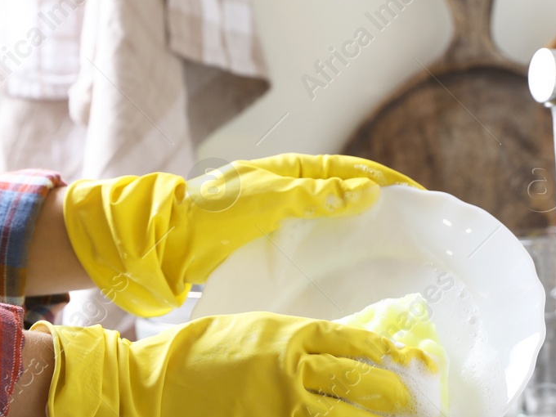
> Checking: how far is the white plate at <403, 265> from my camera right now?
[1] 451 millimeters
[2] 660 millimeters
[3] 1417 millimeters
[4] 967 millimeters
[4] 967 millimeters
